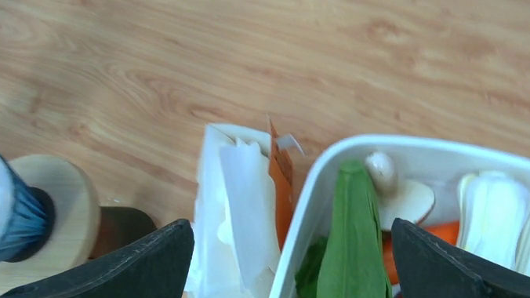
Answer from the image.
**Question:** How far is the filter laterally from where the fingertips are? Tell me briefly.
**Answer:** My estimate is 167 mm left.

**Question:** how far do I still have to push forward to be even with the filter
Tell me briefly.
**Answer:** Around 37 mm forward.

